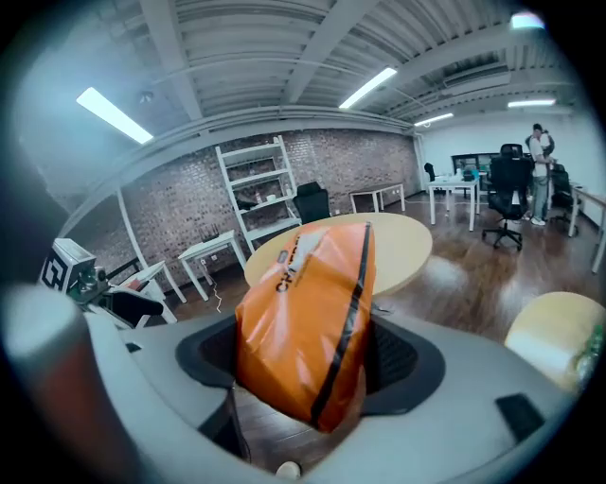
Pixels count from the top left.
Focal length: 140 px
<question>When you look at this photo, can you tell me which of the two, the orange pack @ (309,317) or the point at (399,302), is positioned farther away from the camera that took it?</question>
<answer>the point at (399,302)</answer>
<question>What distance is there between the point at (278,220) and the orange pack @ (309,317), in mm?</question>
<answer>2754 millimetres</answer>
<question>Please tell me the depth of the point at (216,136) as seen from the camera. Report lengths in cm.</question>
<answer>204.9 centimetres</answer>
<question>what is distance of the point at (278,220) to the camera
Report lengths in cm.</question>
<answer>275.6 centimetres</answer>
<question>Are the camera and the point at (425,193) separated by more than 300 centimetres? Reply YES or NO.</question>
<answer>YES</answer>
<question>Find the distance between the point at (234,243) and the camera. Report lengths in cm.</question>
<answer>183.7 centimetres</answer>
